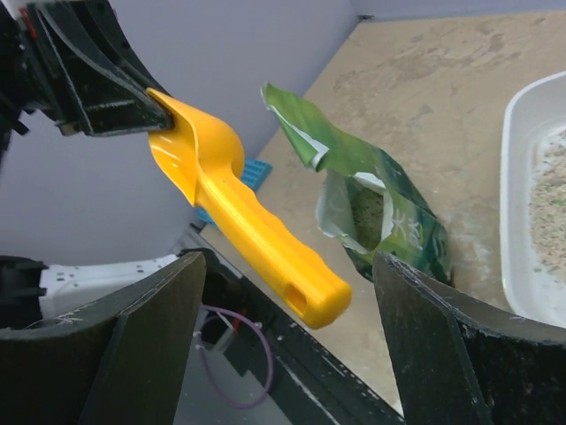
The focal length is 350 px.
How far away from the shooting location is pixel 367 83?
784mm

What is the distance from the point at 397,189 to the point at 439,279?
123mm

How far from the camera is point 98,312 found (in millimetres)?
84

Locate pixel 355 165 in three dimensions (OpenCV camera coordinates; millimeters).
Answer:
(69, -56, 369)

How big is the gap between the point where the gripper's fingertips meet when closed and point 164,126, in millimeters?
177

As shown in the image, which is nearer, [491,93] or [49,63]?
[49,63]

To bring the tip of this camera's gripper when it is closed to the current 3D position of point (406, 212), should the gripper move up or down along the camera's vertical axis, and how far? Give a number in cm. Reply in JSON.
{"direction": "up", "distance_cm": 2.4}

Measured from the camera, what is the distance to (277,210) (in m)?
0.745

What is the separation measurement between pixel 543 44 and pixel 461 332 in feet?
2.352

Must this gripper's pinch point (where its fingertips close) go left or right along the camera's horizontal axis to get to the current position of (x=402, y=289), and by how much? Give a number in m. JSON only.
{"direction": "right", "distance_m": 0.037}

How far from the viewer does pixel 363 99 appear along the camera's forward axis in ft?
2.513

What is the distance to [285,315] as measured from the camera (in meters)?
0.596

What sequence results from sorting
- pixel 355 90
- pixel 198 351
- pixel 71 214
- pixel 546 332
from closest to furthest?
pixel 546 332, pixel 198 351, pixel 71 214, pixel 355 90

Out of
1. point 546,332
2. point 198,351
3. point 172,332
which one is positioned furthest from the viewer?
point 198,351

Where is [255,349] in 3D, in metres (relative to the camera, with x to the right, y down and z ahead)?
(-0.059, 0.224, 0.592)

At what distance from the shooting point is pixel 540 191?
46.3cm

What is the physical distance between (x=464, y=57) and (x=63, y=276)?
0.782m

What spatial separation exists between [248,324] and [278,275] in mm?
496

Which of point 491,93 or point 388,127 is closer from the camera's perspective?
point 491,93

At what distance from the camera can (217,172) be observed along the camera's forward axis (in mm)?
204

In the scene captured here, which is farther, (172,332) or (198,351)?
(198,351)

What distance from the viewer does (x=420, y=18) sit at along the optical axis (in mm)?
798

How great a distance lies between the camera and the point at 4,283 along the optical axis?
0.439m

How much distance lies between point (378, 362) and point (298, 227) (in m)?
0.293

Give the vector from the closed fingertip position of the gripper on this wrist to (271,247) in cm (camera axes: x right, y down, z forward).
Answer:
(-0.7, -0.4, 1.5)

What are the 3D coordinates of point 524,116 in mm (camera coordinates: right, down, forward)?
(326, -141, 477)

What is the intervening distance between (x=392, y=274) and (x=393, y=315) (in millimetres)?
14
